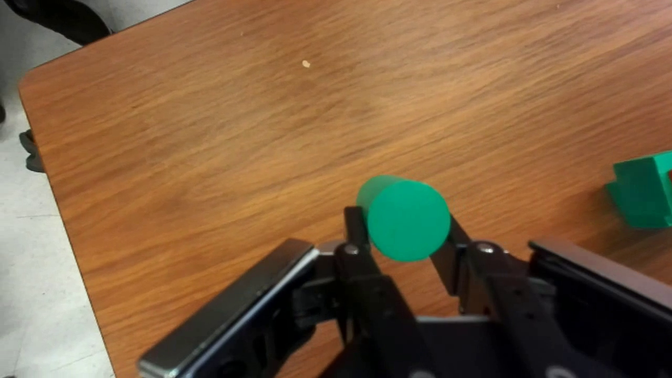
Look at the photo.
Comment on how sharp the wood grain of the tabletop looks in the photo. Fairly sharp, grain clearly visible
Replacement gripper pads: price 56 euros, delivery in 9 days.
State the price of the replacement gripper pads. 56 euros
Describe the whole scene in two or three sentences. A black gripper holds a green cylinder above a wooden tabletop with visible grain. Another green object sits near the right edge of the table. A pale floor and some dark objects can be seen past the table's left side.
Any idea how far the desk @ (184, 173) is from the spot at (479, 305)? About 20.1 cm
